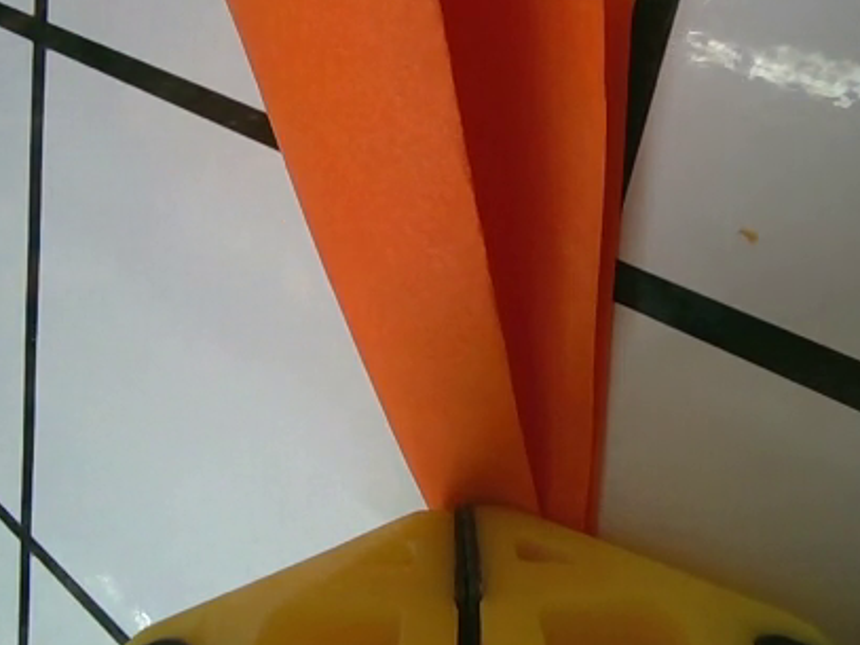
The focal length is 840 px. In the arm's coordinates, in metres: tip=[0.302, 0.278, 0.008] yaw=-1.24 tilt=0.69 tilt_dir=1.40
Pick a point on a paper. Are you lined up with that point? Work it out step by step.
Paper: at (370, 47)
Spot straight below the gripper: (481, 546)
Gap right in the image: about -0.001 m
Gap up in the image: about 0.054 m
Image right, in the arm's axes = (cos(yaw), sin(yaw)) = (cos(-1.24), sin(-1.24)) = (0.325, -0.946)
Image up, in the arm's axes = (-sin(yaw), cos(yaw)) = (0.946, 0.325)
Move = gap right * image right + gap up * image up = -0.001 * (0.325, -0.946) + 0.054 * (0.946, 0.325) = (0.051, 0.018) m
New position = tip + move = (0.302, 0.278) + (0.051, 0.018) = (0.353, 0.296) m
Length of the move = sqrt(0.051^2 + 0.018^2) = 0.054 m
Lined up (within 0.02 m)? 0.054 >= 0.02, so no
